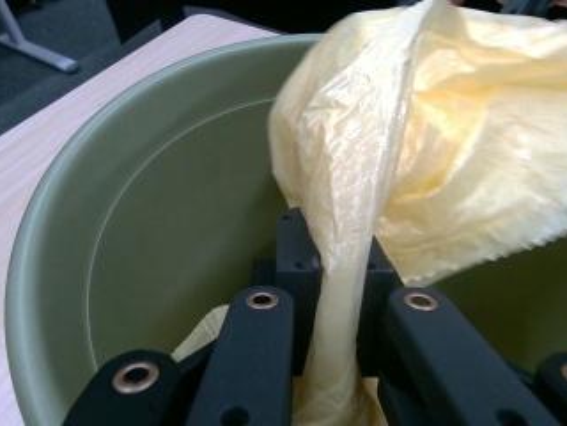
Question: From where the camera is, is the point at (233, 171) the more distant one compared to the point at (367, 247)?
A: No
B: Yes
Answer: B

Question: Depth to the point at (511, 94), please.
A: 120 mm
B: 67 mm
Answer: A

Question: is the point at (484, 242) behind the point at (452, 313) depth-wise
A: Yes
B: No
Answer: A

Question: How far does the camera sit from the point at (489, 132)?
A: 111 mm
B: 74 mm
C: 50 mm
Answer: A

